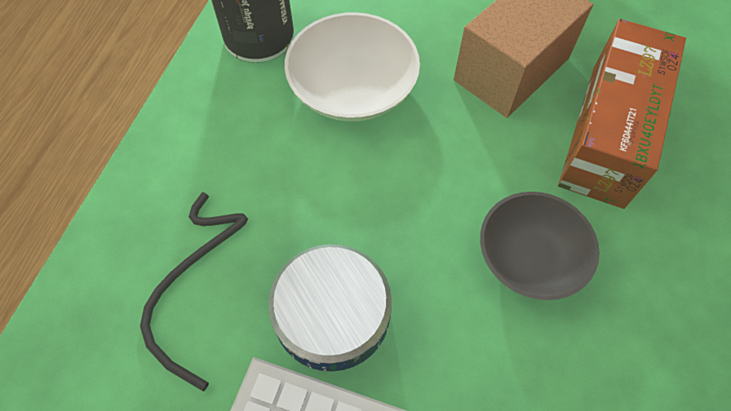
Query: Of the two, the spot at <633, 125> and the bowl at <352, 66>, which one is farther back?
Result: the bowl at <352, 66>
Query: Say the depth of the box at <624, 115>. Use cm.
Result: ~44.2 cm
Query: For this image, determine the depth of the spot at <442, 333>. Use cm.
Result: ~42.9 cm
Query: Report the depth value at the spot at <547, 257>. Use cm.
Result: ~45.2 cm
Query: what is distance between the bowl at <352, 66> and the box at <624, 115>
Use cm.
Result: ~23.5 cm
